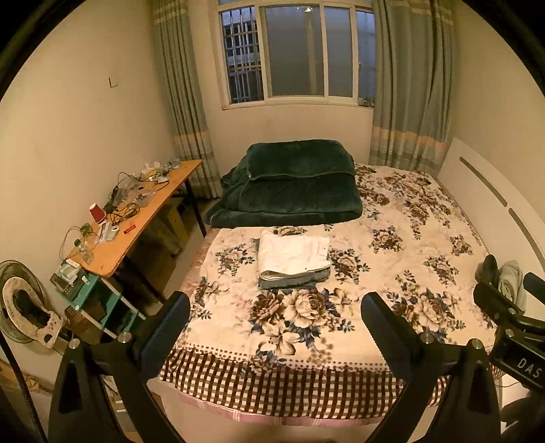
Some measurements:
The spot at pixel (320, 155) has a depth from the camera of 120.9 cm.
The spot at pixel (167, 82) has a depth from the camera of 137.4 cm.
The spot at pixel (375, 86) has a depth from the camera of 136.5 cm.
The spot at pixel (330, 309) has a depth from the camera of 73.0 cm.
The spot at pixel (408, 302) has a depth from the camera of 70.1 cm.
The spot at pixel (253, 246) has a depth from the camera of 101.9 cm.
